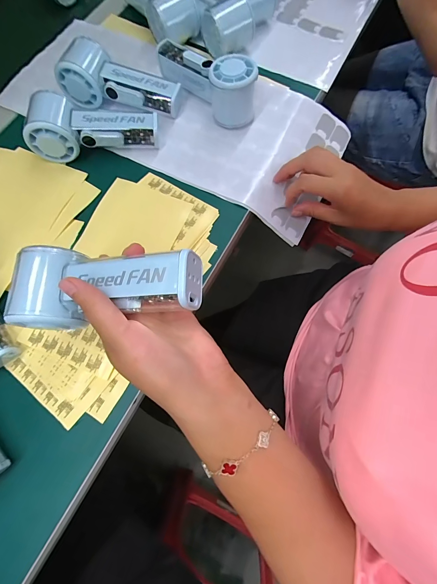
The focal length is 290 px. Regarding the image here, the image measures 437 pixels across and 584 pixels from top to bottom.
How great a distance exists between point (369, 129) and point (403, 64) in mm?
203

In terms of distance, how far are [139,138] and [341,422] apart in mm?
376

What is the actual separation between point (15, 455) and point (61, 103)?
0.380 metres

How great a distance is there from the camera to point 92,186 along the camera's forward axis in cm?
35.7

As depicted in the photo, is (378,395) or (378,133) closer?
(378,395)

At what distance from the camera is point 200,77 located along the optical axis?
36.4 centimetres

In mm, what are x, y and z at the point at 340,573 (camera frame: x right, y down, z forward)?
(83, 192, 196)

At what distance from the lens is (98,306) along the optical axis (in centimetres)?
18.4

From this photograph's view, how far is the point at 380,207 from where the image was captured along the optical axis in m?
0.314

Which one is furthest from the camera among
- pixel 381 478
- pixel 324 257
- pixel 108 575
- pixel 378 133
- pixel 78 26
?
pixel 324 257

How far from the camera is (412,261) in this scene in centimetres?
20.6

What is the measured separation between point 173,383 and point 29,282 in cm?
13.2

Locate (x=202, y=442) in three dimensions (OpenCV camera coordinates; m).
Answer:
(-0.010, 0.093, 0.178)

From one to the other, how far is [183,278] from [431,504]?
0.179m

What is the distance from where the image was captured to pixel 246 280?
1.071 meters

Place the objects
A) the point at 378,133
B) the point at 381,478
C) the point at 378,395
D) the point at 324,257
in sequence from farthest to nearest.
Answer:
the point at 324,257
the point at 378,133
the point at 378,395
the point at 381,478

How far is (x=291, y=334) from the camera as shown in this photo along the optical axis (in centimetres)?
49.2

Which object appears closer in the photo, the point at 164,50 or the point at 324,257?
the point at 164,50

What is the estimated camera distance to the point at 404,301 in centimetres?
19.9

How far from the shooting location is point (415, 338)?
0.186m

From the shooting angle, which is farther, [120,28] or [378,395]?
[120,28]

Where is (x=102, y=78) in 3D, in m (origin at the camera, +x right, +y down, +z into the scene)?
(-0.148, -0.271, 0.364)

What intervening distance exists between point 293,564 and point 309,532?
2.5cm
